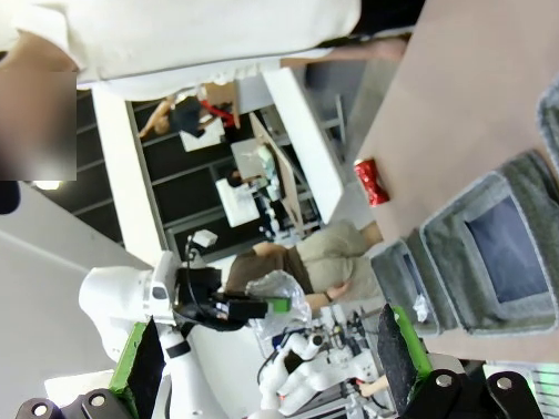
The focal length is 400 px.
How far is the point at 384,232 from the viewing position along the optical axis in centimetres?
113.8

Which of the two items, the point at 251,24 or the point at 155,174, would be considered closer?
the point at 251,24

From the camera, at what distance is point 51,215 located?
2.763 m

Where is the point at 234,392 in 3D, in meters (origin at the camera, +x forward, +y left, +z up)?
(5.174, 0.591, -2.514)

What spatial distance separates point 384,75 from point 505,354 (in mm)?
2329

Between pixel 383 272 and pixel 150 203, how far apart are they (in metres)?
4.562

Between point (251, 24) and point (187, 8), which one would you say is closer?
point (187, 8)

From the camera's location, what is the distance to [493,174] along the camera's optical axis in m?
0.461

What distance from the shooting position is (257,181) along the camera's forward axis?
3475 millimetres

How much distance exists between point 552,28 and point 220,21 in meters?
0.478

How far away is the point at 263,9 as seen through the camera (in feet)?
1.977

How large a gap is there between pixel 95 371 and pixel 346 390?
5.982 feet

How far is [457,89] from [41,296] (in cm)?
258.7

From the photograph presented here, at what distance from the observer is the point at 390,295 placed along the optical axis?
102.8 cm

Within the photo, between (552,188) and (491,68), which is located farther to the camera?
(491,68)

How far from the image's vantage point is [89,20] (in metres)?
0.506

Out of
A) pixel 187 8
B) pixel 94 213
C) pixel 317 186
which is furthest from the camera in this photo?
pixel 94 213

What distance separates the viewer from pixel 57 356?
7.212 feet

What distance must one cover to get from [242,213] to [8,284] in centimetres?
341.1

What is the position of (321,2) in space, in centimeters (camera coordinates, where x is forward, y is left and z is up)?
(62.9, -7.4, 35.0)

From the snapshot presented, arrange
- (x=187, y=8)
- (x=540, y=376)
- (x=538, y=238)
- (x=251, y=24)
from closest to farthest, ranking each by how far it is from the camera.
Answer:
(x=538, y=238) → (x=187, y=8) → (x=251, y=24) → (x=540, y=376)

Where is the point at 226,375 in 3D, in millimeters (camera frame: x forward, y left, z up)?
(5185, 695, -2249)

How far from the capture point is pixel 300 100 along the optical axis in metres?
2.220
